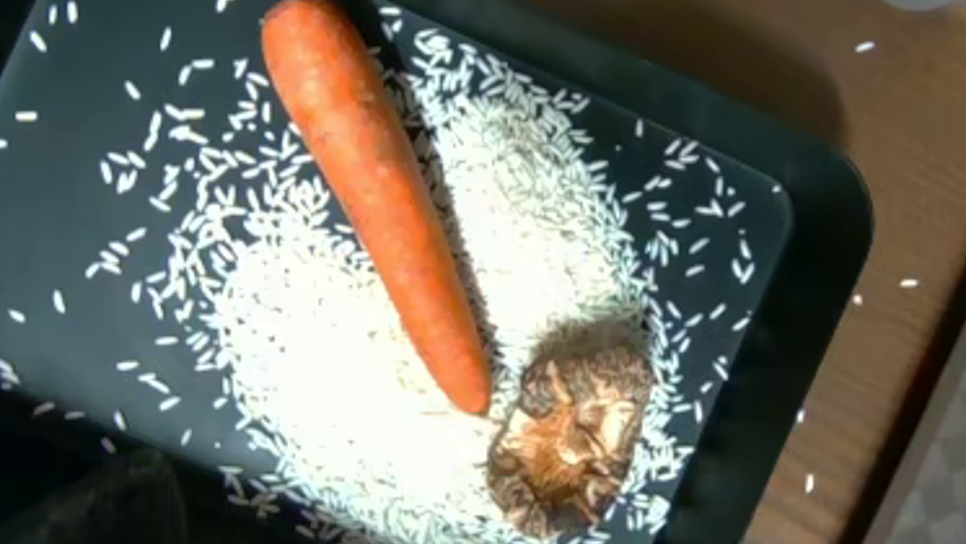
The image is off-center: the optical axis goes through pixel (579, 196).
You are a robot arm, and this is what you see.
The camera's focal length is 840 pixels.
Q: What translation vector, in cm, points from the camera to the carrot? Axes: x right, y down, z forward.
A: [-7.2, -3.4, 23.9]
